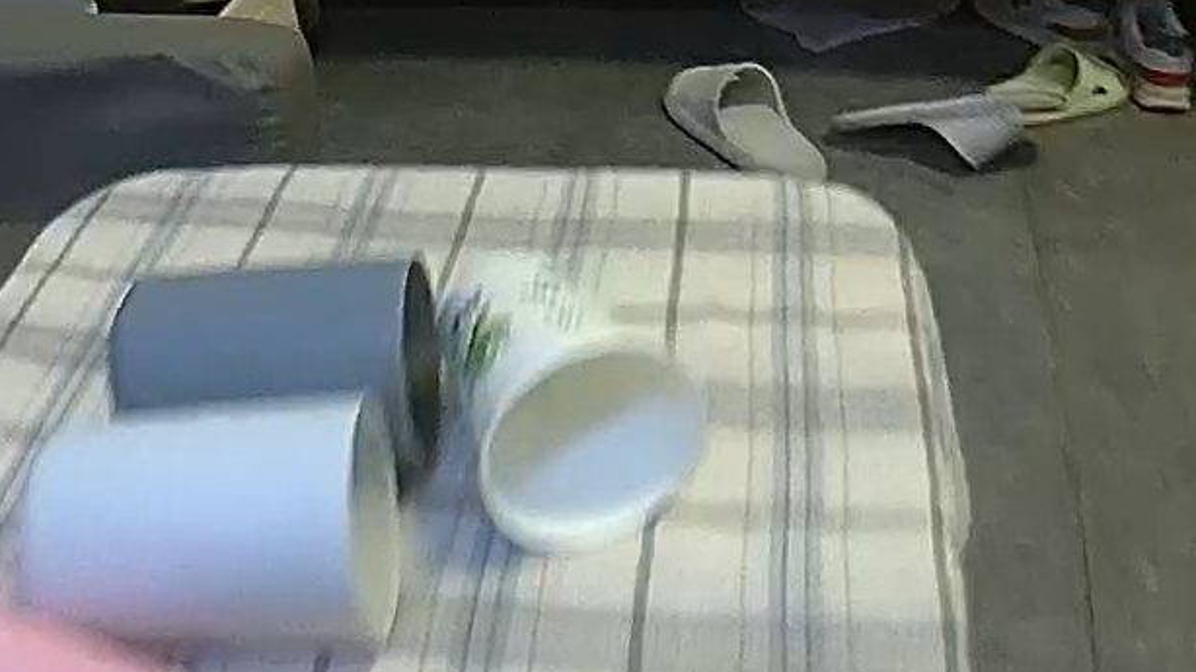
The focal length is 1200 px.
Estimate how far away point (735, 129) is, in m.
1.435
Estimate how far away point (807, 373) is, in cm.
42.1
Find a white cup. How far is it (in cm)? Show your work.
Pixel: (191, 524)
Edge pixels: (211, 408), (211, 641)
Size in pixels = 641 - 408 = 233 px
Actual size: about 6.5 cm
Depth = focal length * actual size / size in pixels = 1200 * 6.5 / 233 = 33.5 cm
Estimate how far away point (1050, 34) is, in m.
1.558
